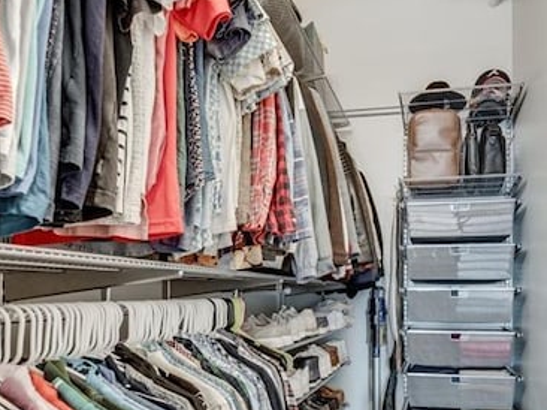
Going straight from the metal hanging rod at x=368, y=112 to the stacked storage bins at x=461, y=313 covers 1.05 m.
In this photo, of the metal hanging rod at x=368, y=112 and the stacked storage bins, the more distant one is the metal hanging rod.
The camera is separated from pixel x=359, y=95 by 2.76 m.
